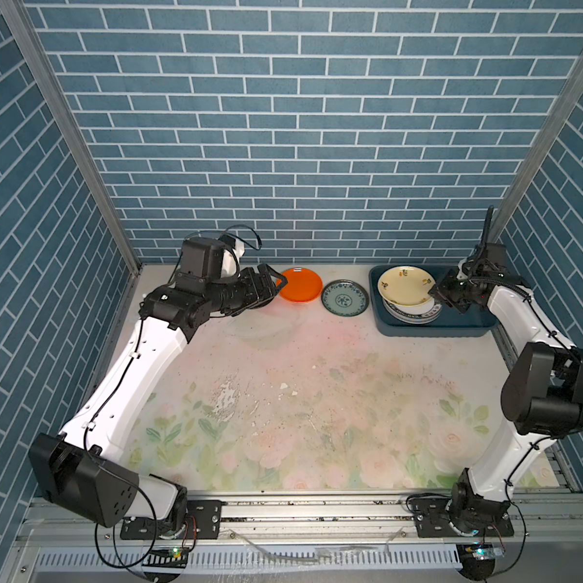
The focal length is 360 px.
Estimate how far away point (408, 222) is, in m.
1.14
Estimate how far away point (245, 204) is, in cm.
109.6
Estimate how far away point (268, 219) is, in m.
1.14
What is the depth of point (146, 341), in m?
0.48
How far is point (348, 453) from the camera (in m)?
0.84
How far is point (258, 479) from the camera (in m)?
0.81
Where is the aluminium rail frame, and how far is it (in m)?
(578, 540), 0.739 m
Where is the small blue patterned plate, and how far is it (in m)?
(341, 298), 1.153 m
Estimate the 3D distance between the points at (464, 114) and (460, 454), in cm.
83.3
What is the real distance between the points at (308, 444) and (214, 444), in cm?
22.5
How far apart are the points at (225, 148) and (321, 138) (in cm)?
25.8
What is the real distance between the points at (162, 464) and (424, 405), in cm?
65.9
